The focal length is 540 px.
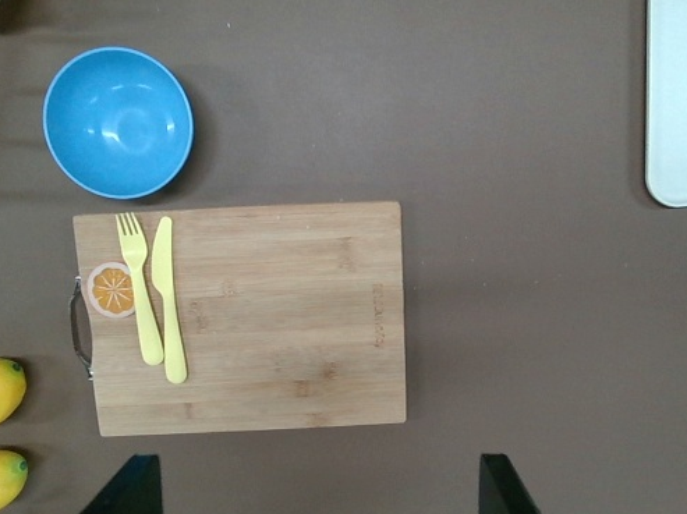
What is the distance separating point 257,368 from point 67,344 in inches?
8.04

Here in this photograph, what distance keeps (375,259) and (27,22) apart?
0.413m

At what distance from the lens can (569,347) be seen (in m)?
0.582

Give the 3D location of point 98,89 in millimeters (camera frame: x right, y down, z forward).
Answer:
(-232, -158, 515)

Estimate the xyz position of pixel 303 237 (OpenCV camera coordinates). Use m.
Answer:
(-0.041, -0.020, 0.548)

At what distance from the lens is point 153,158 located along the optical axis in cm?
53.5

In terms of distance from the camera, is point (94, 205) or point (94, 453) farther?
point (94, 453)

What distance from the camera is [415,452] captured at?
1.956 ft

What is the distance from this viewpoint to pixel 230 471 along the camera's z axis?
23.50 inches

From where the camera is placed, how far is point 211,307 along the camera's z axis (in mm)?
557

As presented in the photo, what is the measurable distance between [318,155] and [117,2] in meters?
0.244

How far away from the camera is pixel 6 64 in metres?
0.536

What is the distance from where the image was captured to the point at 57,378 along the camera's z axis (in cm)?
58.1

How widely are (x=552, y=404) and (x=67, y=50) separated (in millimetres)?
626

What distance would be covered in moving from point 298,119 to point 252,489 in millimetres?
406

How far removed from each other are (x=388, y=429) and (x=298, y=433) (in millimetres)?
98

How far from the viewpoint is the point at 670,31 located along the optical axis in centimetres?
53.9

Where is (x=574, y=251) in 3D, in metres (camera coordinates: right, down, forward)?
(0.246, -0.006, 0.568)

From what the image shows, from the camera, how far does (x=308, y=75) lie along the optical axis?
541 millimetres

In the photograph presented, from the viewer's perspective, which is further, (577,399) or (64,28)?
(577,399)
